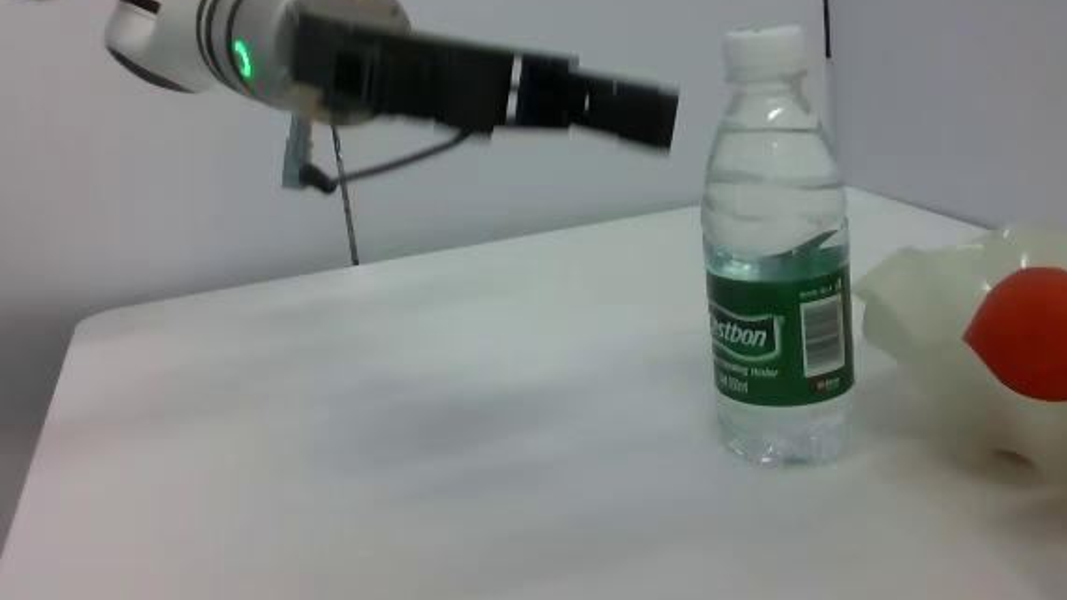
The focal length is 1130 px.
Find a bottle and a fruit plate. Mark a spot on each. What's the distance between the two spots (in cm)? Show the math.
Bottle: pixel (774, 200), depth ≈ 44.6 cm
Fruit plate: pixel (924, 294), depth ≈ 54.2 cm
Difference across the image ≈ 9.5 cm
Depth difference = 54.2 - 44.6 = 9.6 cm
Distance = √(difference across the image² + depth difference²) = √(9.5² + 9.6²) = 13.5 cm
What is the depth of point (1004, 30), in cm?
75.2
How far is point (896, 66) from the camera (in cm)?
87.3
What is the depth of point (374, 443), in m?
0.54
